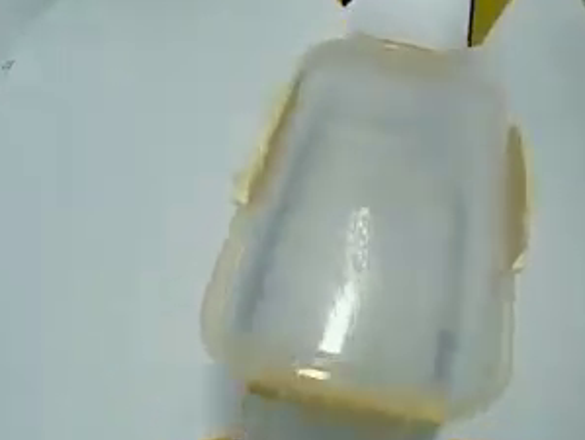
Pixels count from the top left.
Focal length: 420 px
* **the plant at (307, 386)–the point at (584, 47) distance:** not in this picture
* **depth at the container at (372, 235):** 227 millimeters
